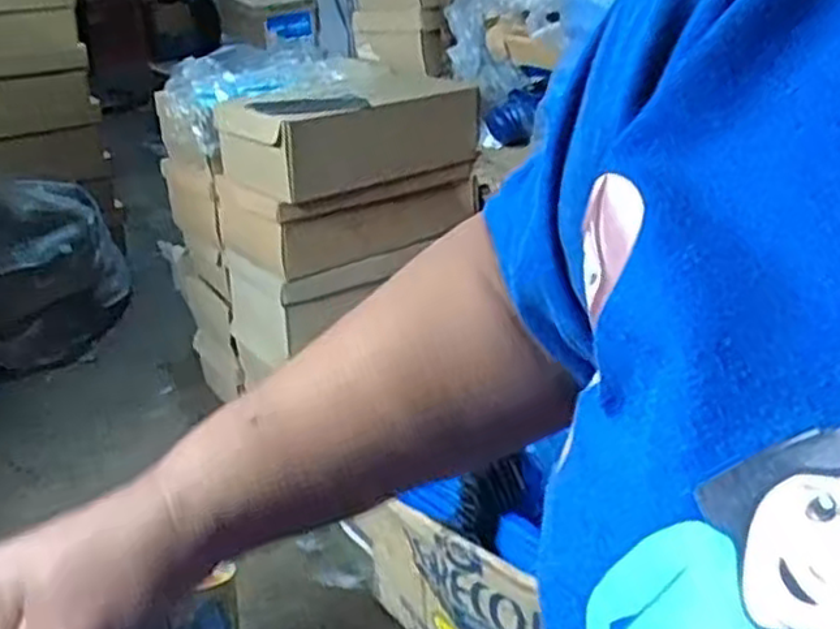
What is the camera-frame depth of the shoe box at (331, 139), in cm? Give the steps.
Opposite edges: (221, 160), (479, 114)
True size across the line of sight ≈ 34.9 cm
Apparent size = √((479 − 221)² + (160 − 114)²) = 262 px
Focal length ≈ 880 px
Distance = focal length × true size ÷ apparent size = 880 × 34.9 ÷ 262 = 117.2 cm
